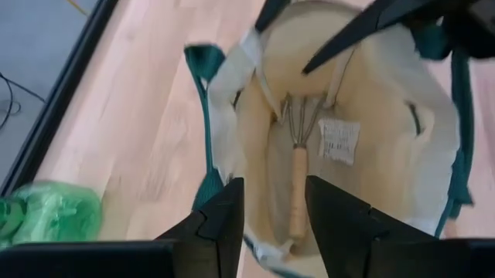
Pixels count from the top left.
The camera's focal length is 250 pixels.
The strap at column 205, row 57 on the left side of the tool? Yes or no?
yes
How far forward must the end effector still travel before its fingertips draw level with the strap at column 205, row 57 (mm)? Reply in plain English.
In the gripper's forward direction, the gap from the tips to the strap at column 205, row 57 measures 85 mm.
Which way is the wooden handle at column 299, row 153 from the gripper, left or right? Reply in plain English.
To grasp the wooden handle at column 299, row 153, the jaws have to slide right.
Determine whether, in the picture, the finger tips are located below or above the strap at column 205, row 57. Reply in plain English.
The finger tips appear below the strap at column 205, row 57 in the picture.
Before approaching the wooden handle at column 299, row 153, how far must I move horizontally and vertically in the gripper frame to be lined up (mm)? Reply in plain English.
To line the gripper up with the wooden handle at column 299, row 153 in its own frame, it should move 46 mm to the right and 53 mm down.
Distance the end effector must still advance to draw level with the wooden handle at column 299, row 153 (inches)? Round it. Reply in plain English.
The forward distance from the fingertips along the tool axis to the wooden handle at column 299, row 153 is 6 in.
